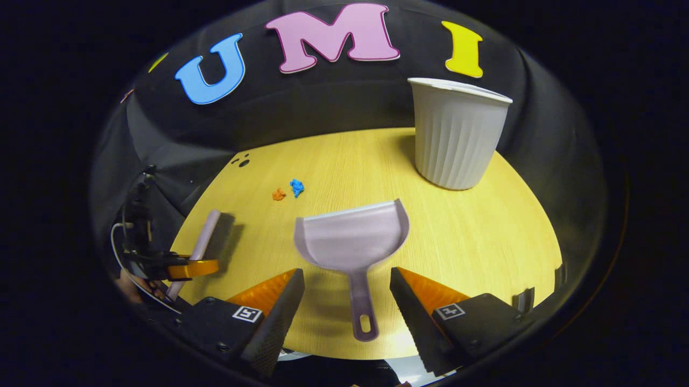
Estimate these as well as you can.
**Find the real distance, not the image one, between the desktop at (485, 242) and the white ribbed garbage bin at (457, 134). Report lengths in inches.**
Straight line: 9.1 in.

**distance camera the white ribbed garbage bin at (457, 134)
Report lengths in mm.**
237 mm.

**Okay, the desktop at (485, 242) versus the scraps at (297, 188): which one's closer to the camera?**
Looks like the desktop.

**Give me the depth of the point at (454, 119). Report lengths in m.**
Close to 0.219 m.

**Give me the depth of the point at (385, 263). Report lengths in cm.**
Roughly 24.9 cm.

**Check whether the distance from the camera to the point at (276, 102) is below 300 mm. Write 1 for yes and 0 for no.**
0

